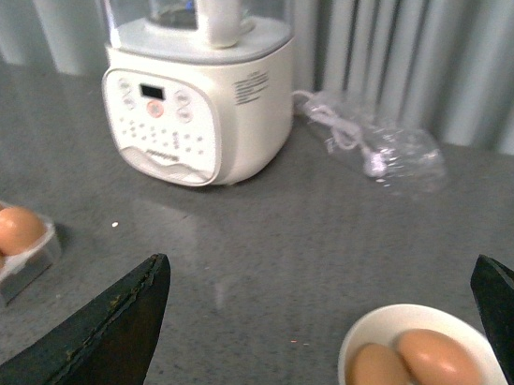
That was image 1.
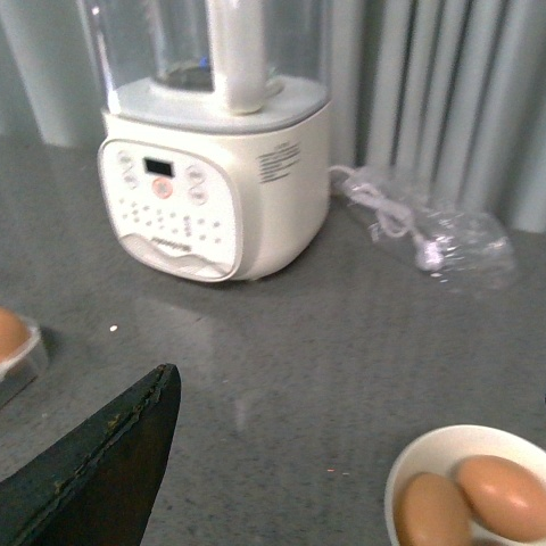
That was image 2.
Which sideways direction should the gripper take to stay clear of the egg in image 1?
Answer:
left
